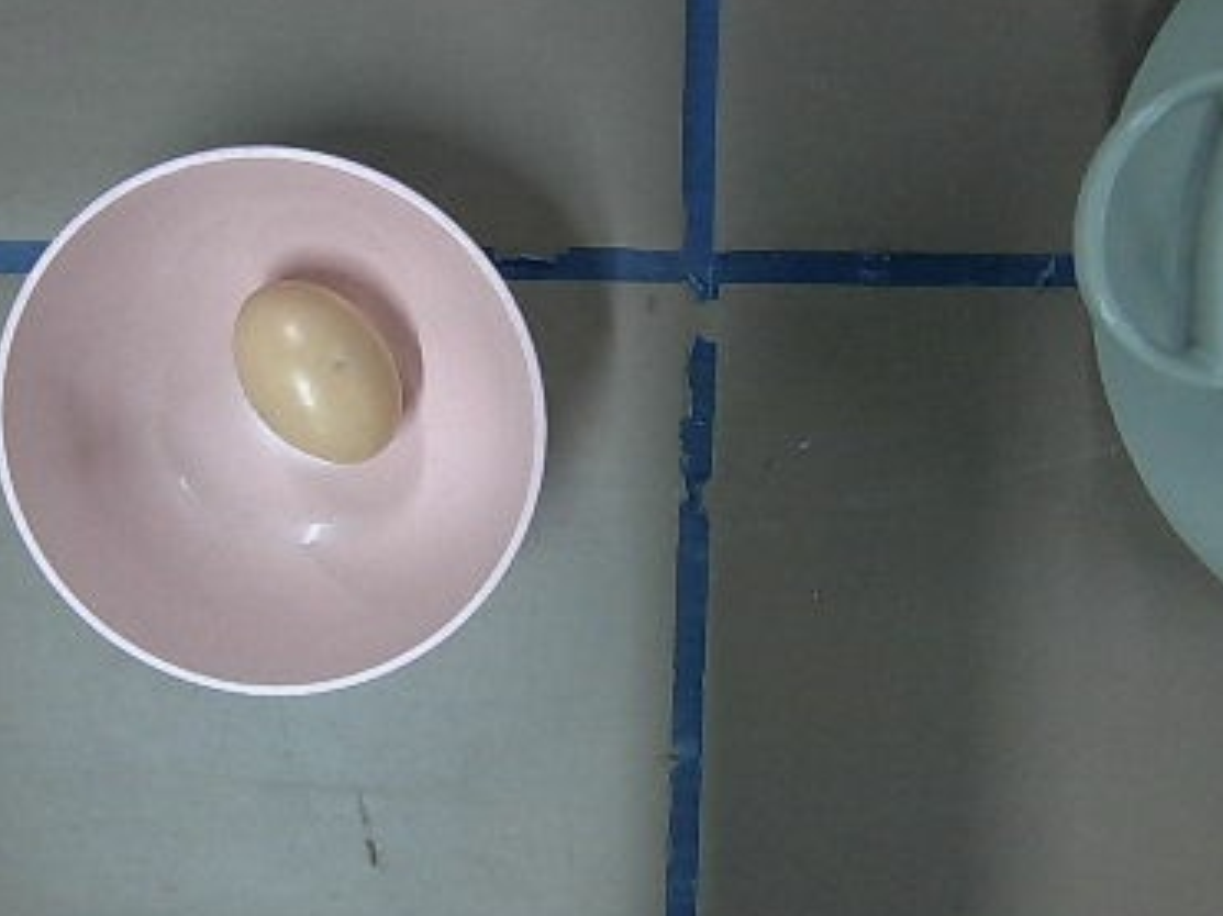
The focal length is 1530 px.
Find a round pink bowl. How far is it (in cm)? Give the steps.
Position in the image: (245, 565)
Opposite edges: (270, 149), (270, 693)
Size in pixels = 693 - 149 = 544 px
Real size ≈ 15.3 cm
Depth = focal length * real size / size in pixels = 1530 * 15.3 / 544 = 43.0 cm
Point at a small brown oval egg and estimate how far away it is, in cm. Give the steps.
Position in the image: (311, 357)
Opposite edges: (246, 300), (388, 442)
Size in pixels = sqrt((388 - 246)^2 + (442 - 300)^2) = 201 px
Real size ≈ 5.8 cm
Depth = focal length * real size / size in pixels = 1530 * 5.8 / 201 = 44.1 cm
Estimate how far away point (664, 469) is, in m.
0.478
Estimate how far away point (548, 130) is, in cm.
46.2
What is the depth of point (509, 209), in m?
0.467
